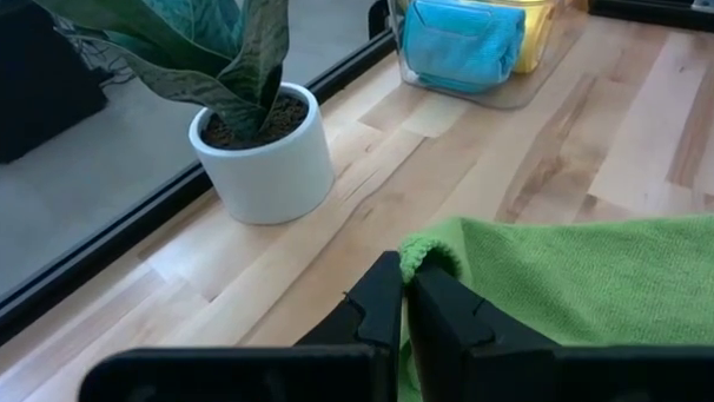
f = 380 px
Looking at the point at (77, 270) and the point at (53, 165), what sits nearer the lens is the point at (77, 270).
In camera coordinates, the point at (318, 7) has a depth of 291 cm.
From the lens, the point at (192, 100) is about 23 cm away.
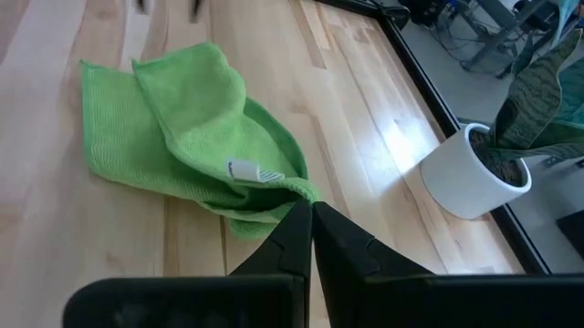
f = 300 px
Looking at the point at (503, 244) and the point at (312, 303), what sits nearer the lens is the point at (312, 303).
In camera coordinates, the point at (23, 119) has a depth of 23 cm.
From the lens, the point at (261, 153) is about 26 cm away.
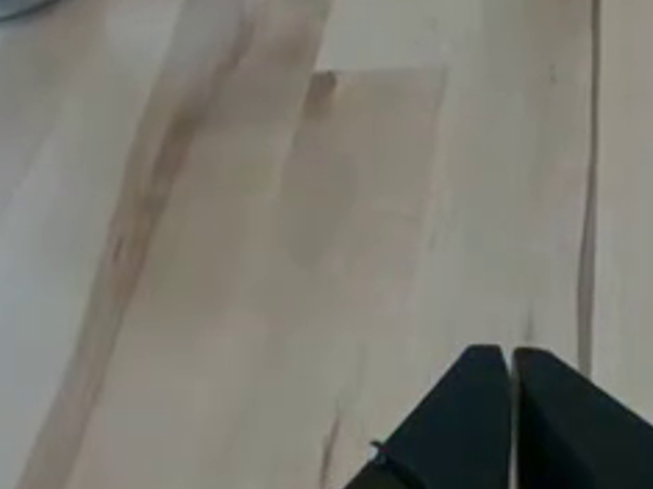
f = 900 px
Looking at the point at (437, 362) and the point at (262, 237), what sits nearer the lens is the point at (437, 362).
In camera coordinates, the point at (565, 51) has a depth of 25 cm.
From the lens, the point at (368, 362) is about 21 cm away.
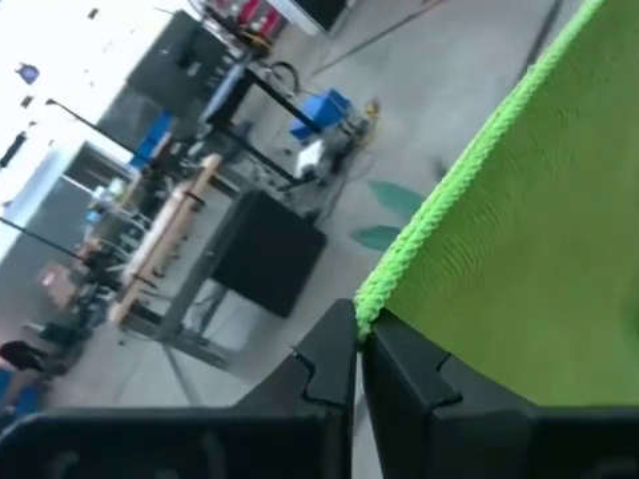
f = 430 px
Looking at the point at (148, 170) and the point at (296, 47), what sits nearer the lens is the point at (148, 170).
In camera coordinates, the point at (188, 103) has a depth of 312 cm.
From the lens, the point at (233, 216) is about 268 cm away.
